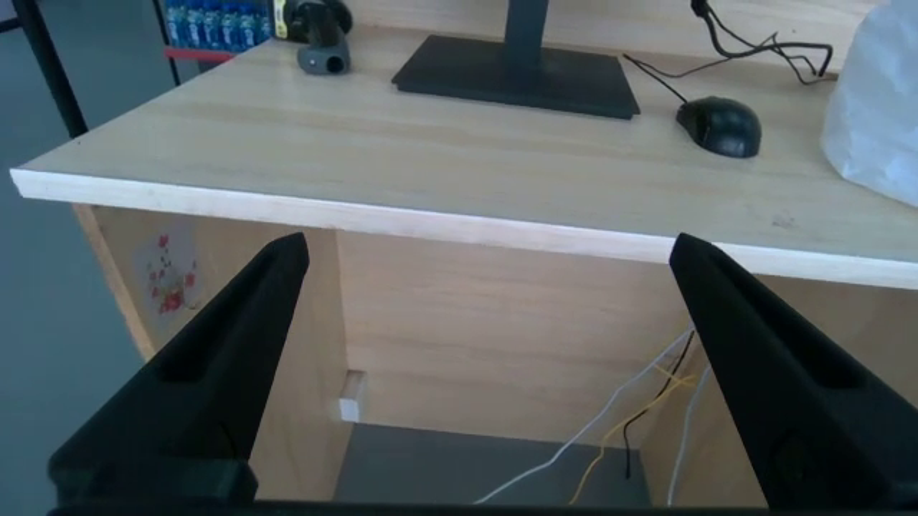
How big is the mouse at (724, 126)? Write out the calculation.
True size: about 6.9 cm
Endpoints: (676, 117), (760, 134)
Size in the image = sqrt((760 - 676)^2 + (134 - 117)^2) = 86 px
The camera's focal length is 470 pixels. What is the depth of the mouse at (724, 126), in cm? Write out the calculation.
Distance = focal length * true size / size in the image = 470 * 6.9 / 86 = 37.7 cm
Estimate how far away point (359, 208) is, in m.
0.265
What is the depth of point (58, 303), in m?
1.412
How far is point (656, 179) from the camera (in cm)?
32.1
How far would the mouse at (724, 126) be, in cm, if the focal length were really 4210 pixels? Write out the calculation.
Distance = focal length * true size / size in the image = 4210 * 6.9 / 86 = 337.8 cm
